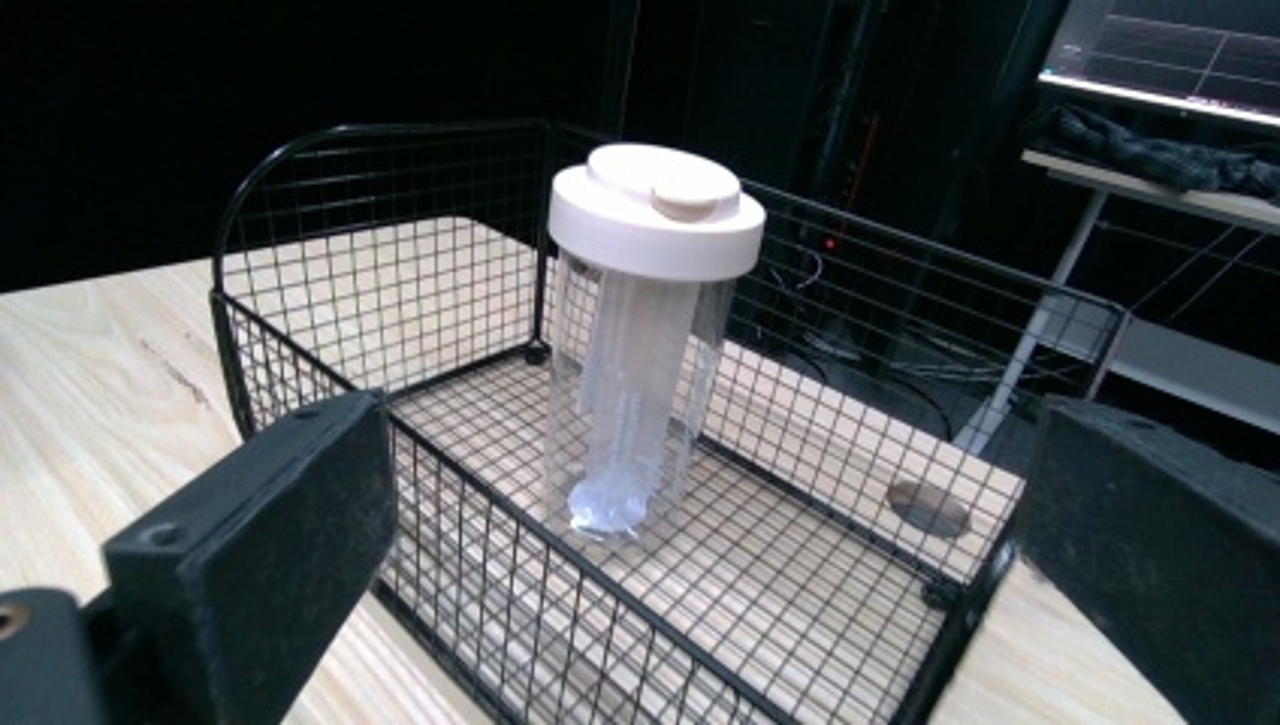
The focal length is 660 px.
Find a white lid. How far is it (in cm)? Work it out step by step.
Location: (656, 219)
Opposite edges: (555, 192), (762, 233)
Span in pixels = sqrt((762 - 555)^2 + (233 - 192)^2) = 211 px
Real span: about 7.8 cm
Distance = focal length * real span / span in pixels = 660 * 7.8 / 211 = 24.4 cm
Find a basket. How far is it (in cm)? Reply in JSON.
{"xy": [792, 611], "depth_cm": 30.6}
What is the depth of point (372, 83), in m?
1.194
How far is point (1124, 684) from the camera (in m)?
0.305
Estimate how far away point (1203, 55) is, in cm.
136.0
